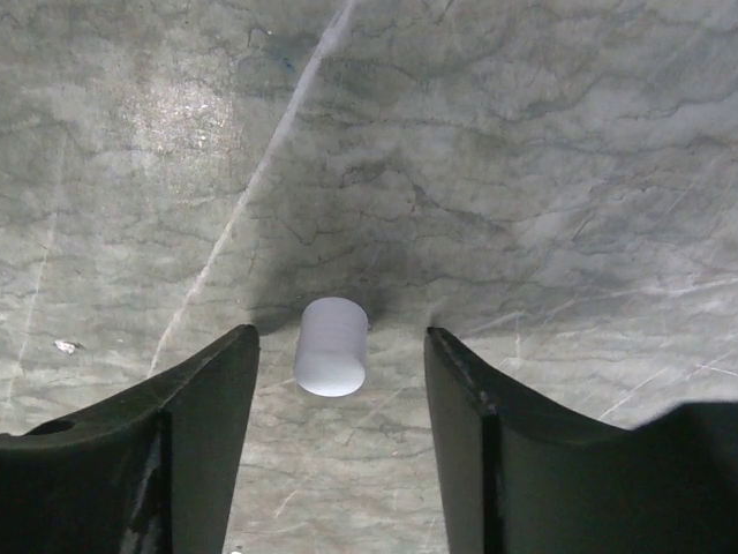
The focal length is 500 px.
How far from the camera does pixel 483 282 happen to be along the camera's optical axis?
0.462 ft

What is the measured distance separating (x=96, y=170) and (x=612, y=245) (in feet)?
0.435

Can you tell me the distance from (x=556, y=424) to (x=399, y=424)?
0.382 ft

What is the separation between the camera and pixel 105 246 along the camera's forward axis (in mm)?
135

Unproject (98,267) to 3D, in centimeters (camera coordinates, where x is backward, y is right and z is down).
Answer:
(-14.0, -7.7, -0.3)

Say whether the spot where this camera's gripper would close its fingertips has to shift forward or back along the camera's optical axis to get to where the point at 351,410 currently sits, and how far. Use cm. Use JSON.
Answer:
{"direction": "forward", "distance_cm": 3.0}

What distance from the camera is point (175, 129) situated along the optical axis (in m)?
0.114

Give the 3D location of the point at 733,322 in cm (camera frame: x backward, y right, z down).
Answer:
(-14.9, 10.8, 1.3)

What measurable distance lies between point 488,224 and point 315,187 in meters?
0.045

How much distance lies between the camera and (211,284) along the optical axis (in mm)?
143

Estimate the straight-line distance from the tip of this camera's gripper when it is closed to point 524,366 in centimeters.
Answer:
6.1

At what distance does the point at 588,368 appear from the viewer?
6.40 inches

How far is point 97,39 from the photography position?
0.334 ft

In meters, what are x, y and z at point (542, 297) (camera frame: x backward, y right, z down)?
(-0.144, 0.050, 0.006)

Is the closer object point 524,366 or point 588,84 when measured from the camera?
point 588,84

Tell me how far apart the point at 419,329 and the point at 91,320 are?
4.00 inches

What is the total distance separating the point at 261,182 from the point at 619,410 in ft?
0.473

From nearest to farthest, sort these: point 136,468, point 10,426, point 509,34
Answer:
1. point 136,468
2. point 509,34
3. point 10,426

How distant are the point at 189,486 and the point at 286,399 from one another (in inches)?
3.35

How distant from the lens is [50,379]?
17.2 centimetres

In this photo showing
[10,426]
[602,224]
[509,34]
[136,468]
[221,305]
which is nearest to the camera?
[136,468]

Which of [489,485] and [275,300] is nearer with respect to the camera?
[489,485]

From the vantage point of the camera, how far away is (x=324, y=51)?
103 mm

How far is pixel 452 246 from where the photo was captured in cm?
13.3

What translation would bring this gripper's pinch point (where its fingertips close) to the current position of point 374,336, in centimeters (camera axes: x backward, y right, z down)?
(-0.6, 1.0, 0.0)

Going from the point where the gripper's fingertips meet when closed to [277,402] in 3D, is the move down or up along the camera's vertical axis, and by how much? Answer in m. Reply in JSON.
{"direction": "down", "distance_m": 0.026}

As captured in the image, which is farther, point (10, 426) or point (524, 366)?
point (10, 426)
